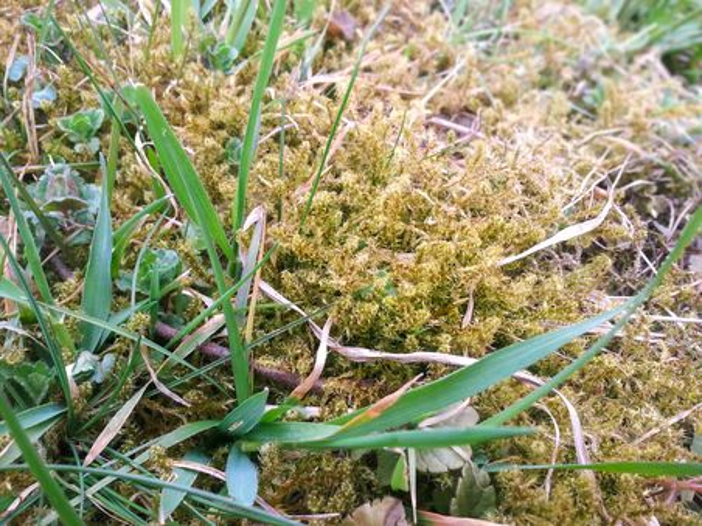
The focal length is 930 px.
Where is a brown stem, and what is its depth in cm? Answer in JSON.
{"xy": [207, 345], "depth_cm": 23.3}
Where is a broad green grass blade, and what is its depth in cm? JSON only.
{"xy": [204, 219], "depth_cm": 22.5}
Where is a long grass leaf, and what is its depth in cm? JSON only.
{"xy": [476, 376], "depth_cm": 20.4}
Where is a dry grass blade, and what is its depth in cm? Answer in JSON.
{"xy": [429, 359], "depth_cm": 22.8}
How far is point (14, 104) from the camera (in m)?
0.268
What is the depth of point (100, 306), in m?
0.231
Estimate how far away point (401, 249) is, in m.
0.253
